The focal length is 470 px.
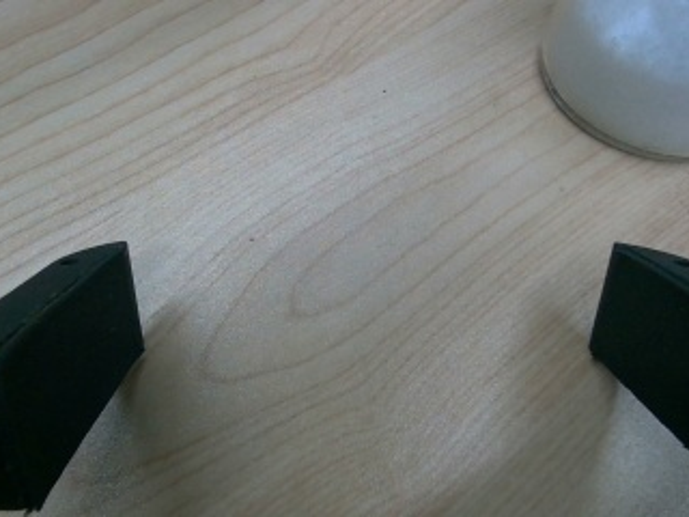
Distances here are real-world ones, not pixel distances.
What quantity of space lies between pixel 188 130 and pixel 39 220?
0.108ft

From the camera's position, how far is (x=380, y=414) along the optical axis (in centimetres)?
7.3

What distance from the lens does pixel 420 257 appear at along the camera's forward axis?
0.085 metres

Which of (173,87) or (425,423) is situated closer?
(425,423)

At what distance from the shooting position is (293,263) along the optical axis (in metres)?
0.083

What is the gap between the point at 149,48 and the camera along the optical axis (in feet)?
0.339

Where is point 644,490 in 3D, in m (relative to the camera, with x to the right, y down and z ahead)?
(0.044, 0.034, 0.070)

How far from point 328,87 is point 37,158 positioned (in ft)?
0.200

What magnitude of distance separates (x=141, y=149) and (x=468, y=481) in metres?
0.084

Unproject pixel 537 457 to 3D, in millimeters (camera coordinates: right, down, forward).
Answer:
(29, 30, 71)

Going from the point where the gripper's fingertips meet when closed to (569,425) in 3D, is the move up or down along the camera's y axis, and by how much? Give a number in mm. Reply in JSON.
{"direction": "down", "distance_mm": 24}

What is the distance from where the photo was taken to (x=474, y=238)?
0.284 feet

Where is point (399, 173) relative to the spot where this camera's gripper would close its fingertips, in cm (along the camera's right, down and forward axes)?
(0.5, -1.9, -2.0)

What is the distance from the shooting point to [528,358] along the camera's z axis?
0.254ft

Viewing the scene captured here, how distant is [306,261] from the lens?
0.083 meters

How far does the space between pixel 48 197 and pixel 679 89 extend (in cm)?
11.6

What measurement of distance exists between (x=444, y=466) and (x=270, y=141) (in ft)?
0.220

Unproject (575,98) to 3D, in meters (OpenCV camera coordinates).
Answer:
(0.047, -0.032, 0.096)

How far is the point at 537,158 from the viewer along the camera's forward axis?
9.5 centimetres

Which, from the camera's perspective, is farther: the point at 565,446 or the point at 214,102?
the point at 214,102

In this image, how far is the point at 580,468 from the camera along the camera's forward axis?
0.231 feet

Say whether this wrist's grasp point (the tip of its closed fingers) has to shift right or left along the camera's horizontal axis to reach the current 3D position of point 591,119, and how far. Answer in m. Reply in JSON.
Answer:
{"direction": "right", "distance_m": 0.044}

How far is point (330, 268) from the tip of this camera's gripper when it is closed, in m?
0.030
